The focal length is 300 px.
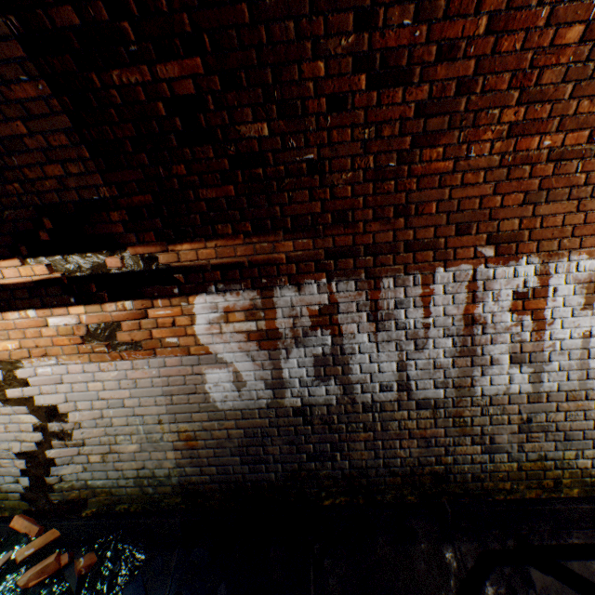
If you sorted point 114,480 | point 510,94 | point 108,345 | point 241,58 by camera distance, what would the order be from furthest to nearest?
point 114,480 > point 108,345 > point 510,94 > point 241,58

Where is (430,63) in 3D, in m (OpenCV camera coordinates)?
(0.77, -1.35, 1.72)

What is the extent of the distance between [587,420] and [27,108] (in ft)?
15.7

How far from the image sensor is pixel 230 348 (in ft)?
8.63

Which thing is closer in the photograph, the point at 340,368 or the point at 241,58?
the point at 241,58

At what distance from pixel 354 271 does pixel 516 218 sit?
1.26m

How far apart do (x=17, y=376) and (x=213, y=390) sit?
1.84 meters

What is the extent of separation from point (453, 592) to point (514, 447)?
1256 millimetres

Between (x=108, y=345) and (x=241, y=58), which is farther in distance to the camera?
(x=108, y=345)

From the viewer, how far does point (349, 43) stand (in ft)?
5.39

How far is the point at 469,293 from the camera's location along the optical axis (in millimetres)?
2424

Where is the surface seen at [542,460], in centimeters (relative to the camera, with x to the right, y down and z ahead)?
(218, 145, 265)

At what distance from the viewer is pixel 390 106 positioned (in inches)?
73.7

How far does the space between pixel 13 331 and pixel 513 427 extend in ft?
15.0

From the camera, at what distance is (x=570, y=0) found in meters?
1.53

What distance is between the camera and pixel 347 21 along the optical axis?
5.16 feet

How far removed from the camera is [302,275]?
2.45 metres

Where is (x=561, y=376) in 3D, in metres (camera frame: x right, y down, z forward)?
(2.24, 0.67, 2.52)

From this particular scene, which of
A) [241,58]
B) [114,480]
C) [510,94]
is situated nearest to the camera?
[241,58]

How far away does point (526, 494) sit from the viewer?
2705mm

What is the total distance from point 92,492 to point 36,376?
1.27 metres

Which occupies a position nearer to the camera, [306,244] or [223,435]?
[306,244]

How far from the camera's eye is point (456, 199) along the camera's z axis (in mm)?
2205
